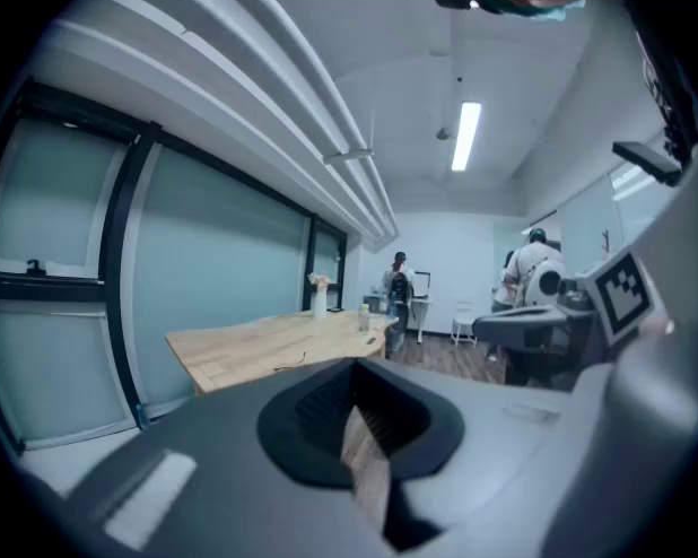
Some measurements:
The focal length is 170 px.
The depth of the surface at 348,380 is 10 centimetres.
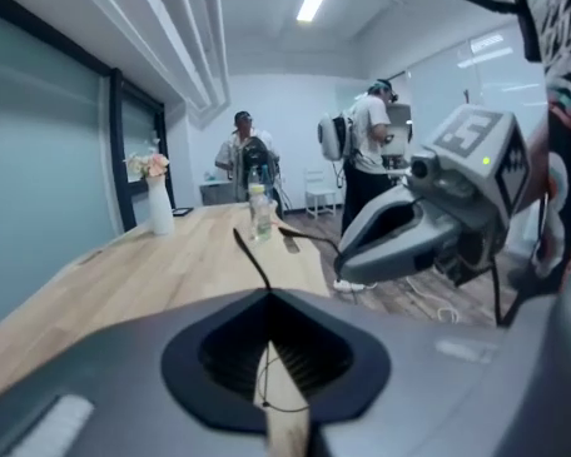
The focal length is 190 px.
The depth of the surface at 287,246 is 50 centimetres.
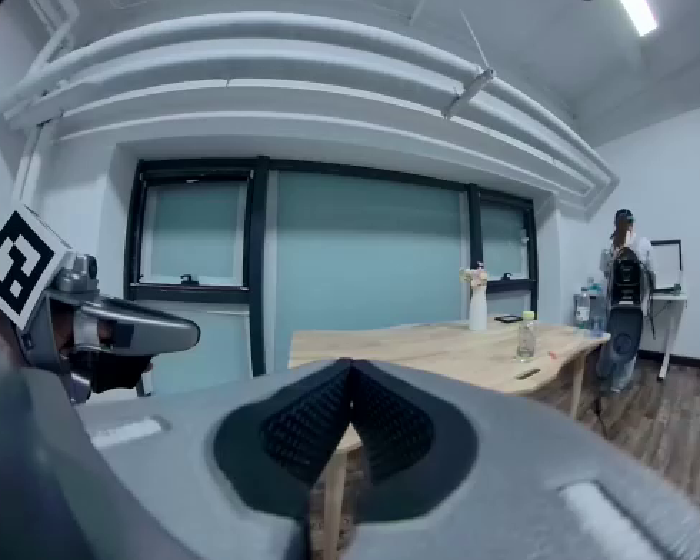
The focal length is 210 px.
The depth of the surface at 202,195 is 96 centimetres.
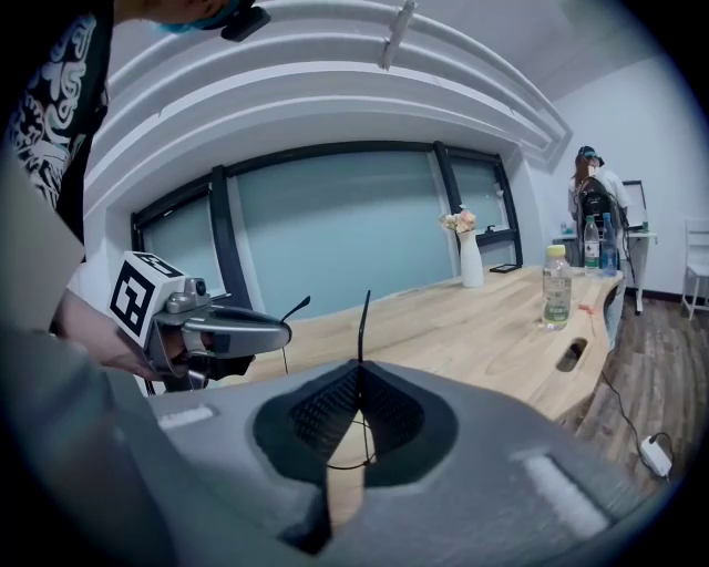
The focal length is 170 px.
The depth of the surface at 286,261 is 80 centimetres.
